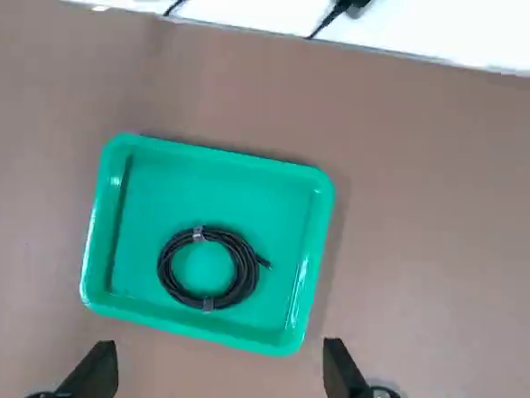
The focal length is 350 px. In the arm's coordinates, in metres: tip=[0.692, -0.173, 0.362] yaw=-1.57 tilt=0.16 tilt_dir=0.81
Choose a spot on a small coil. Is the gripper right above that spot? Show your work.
Small coil: pixel (207, 268)
Going straight down, the gripper lands at: (265, 254)
Offset right in the picture ≈ -0.087 m
Offset up in the picture ≈ -0.021 m
Picture right, in the arm's axes = (cos(yaw), sin(yaw)) = (cos(-1.57), sin(-1.57)) = (0.001, -1.000)
Picture up, in the arm's axes = (-sin(yaw), cos(yaw)) = (1.000, 0.001)
Move = offset right × picture right + offset up × picture up = -0.087 × (0.001, -1.000) + (-0.021) × (1.000, 0.001) = (-0.021, 0.087) m
New position = tip + move = (0.692, -0.173) + (-0.021, 0.087) = (0.671, -0.086) m
Distance to move = √((-0.021)² + 0.087²) = 0.089 m
Lined up (within 0.02 m)? 0.089 ≥ 0.02, so no
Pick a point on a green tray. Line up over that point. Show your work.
Green tray: pixel (125, 181)
Going straight down, the gripper lands at: (265, 254)
Offset right in the picture ≈ -0.211 m
Offset up in the picture ≈ 0.109 m
Picture right, in the arm's axes = (cos(yaw), sin(yaw)) = (cos(-1.57), sin(-1.57)) = (0.001, -1.000)
Picture up, in the arm's axes = (-sin(yaw), cos(yaw)) = (1.000, 0.001)
Move = offset right × picture right + offset up × picture up = -0.211 × (0.001, -1.000) + 0.109 × (1.000, 0.001) = (0.109, 0.211) m
New position = tip + move = (0.692, -0.173) + (0.109, 0.211) = (0.801, 0.038) m
Distance to move = √(0.109² + 0.211²) = 0.237 m
Lined up already (within 0.02 m)? 0.237 ≥ 0.02, so no
